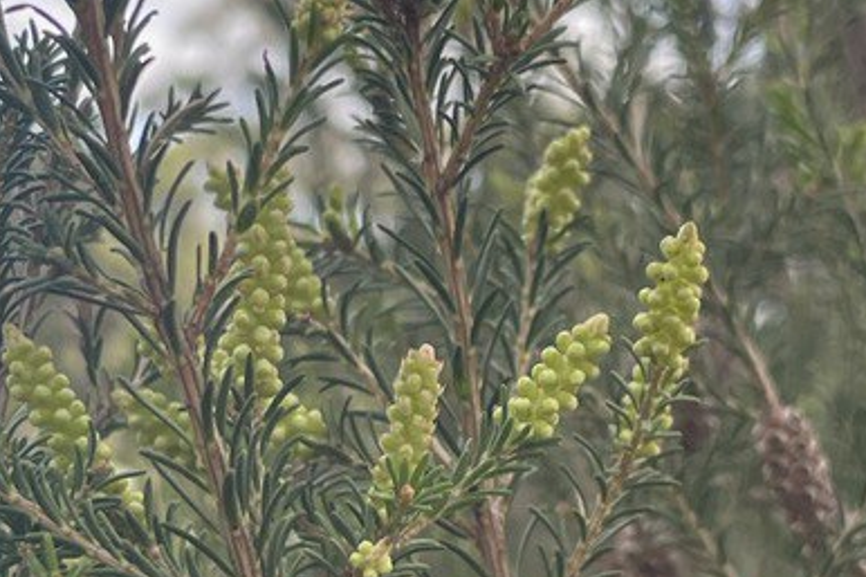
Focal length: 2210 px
Operator: What's the distance from my viewpoint to the cluster of flower buds at column 402, row 452? Reply in plain English.
Robot: Looks like 0.309m.
Operator: Give the true size of the cluster of flower buds at column 402, row 452 along its longest axis. Reply in plain English.
Robot: close to 0.033m
